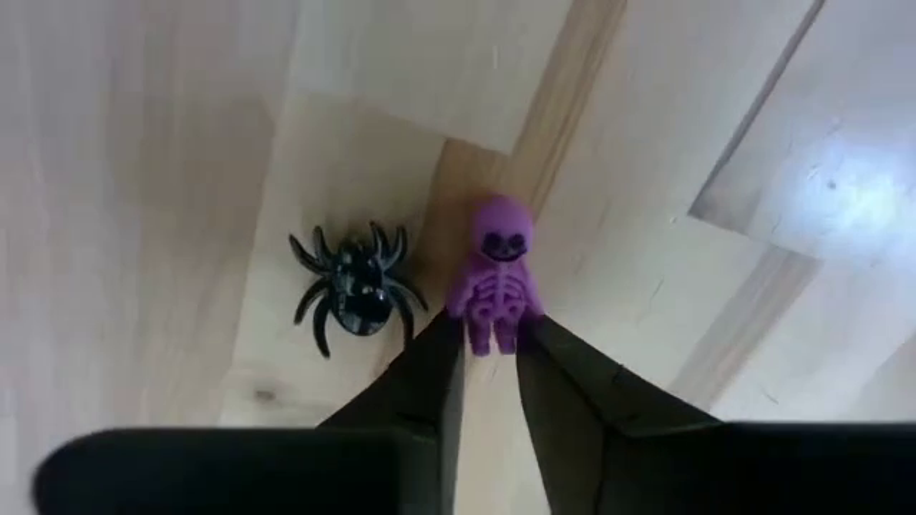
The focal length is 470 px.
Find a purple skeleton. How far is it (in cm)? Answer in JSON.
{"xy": [497, 279], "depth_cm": 9.6}
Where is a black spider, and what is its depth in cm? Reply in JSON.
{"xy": [354, 292], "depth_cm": 9.8}
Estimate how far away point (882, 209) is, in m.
0.11
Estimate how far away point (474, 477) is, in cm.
13.5
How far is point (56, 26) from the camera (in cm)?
7.4
